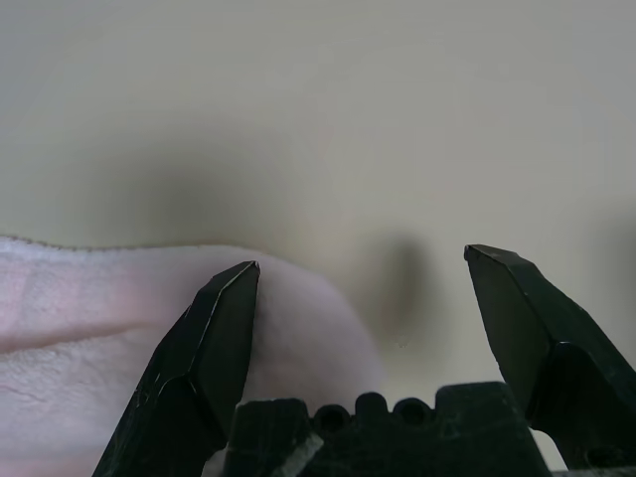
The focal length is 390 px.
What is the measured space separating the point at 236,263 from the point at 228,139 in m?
0.059

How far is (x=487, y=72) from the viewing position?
0.191 m

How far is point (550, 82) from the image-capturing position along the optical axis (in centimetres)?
18.9

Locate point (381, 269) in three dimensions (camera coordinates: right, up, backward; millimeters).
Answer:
(27, -12, -155)

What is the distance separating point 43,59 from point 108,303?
0.438 feet

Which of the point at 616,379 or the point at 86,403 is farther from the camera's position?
the point at 86,403

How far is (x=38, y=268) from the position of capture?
0.470 feet

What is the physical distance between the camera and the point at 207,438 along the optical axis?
0.275ft

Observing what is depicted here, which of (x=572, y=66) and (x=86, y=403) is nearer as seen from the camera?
(x=86, y=403)

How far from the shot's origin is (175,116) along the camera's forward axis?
0.179 metres

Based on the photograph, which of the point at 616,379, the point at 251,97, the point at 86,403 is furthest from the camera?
the point at 251,97

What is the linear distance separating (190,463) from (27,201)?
0.139m

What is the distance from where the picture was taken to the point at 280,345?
146 mm

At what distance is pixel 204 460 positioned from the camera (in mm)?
79

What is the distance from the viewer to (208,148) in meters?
0.173

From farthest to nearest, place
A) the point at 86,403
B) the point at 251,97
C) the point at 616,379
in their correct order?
the point at 251,97 > the point at 86,403 > the point at 616,379

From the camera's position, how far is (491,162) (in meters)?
0.173

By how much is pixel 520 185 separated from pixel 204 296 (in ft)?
0.465

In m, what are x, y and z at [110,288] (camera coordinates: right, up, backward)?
(-0.076, -0.019, -0.146)

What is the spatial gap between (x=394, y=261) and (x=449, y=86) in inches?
3.71

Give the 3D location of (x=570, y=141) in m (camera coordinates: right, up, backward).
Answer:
(0.118, 0.044, -0.177)

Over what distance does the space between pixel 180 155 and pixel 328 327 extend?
9.8 cm

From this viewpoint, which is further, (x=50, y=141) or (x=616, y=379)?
(x=50, y=141)
